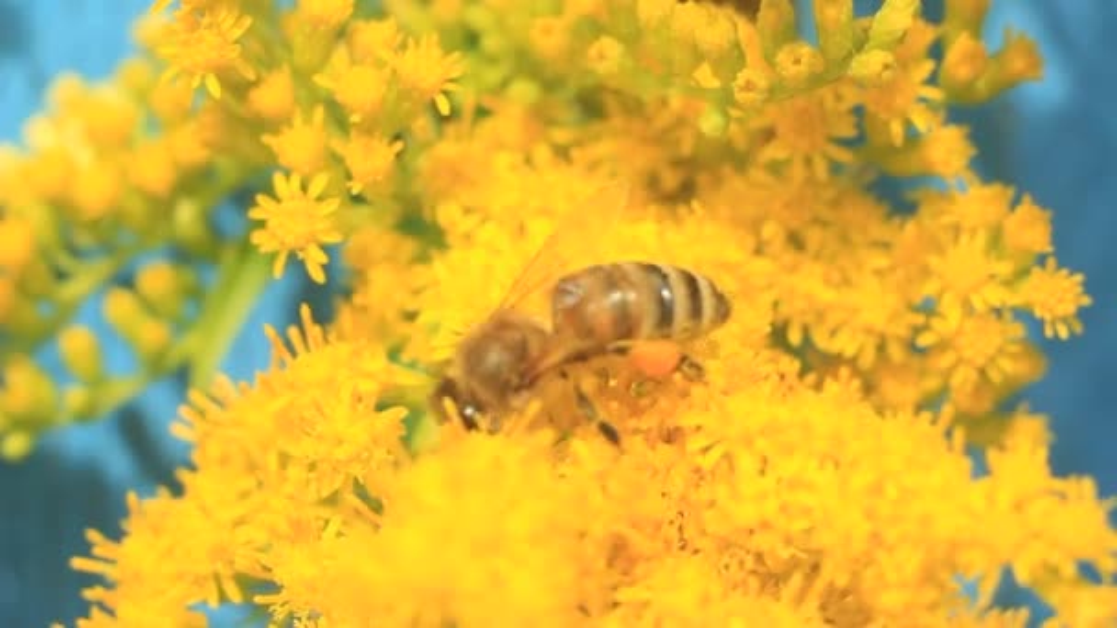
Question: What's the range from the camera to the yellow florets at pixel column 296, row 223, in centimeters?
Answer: 9 centimeters

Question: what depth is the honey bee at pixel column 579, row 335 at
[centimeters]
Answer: 9 centimeters

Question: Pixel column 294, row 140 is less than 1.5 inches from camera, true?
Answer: No

